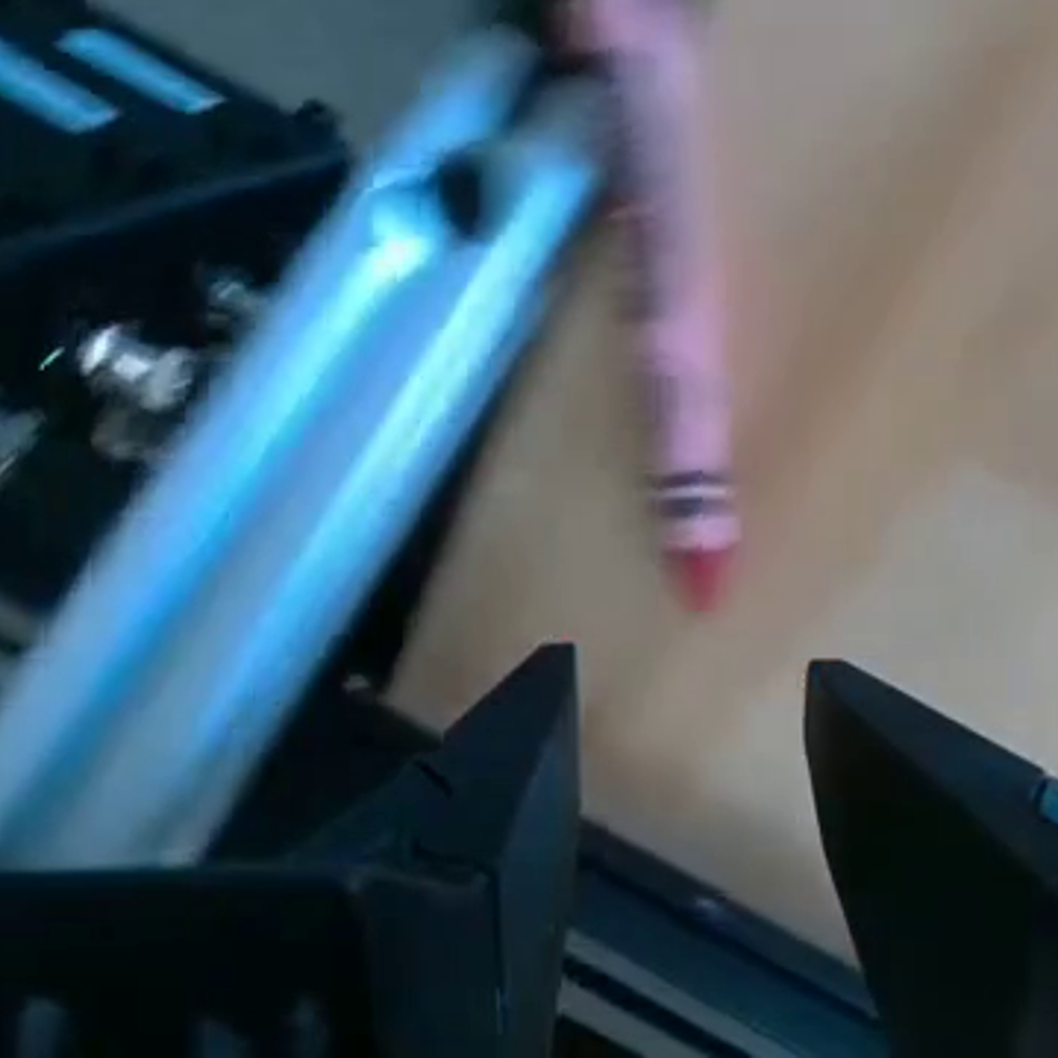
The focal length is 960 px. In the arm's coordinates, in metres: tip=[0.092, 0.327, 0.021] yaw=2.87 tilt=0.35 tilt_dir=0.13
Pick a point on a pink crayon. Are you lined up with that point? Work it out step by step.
Pink crayon: pixel (683, 239)
Spot straight below the gripper: (760, 587)
Gap right in the image ≈ -0.012 m
Gap up in the image ≈ 0.047 m
Image right, in the arm's axes = (cos(yaw), sin(yaw)) = (cos(2.87), sin(2.87)) = (-0.963, 0.268)
Image up, in the arm's axes = (-sin(yaw), cos(yaw)) = (-0.268, -0.963)
Move = gap right × image right + gap up × image up = -0.012 × (-0.963, 0.268) + 0.047 × (-0.268, -0.963) = (-0.001, -0.048) m
Target = tip + move = (0.092, 0.327) + (-0.001, -0.048) = (0.091, 0.279) m
Length of the move = √((-0.001)² + (-0.048)²) = 0.048 m
Lined up (within 0.02 m)? 0.048 ≥ 0.02, so no
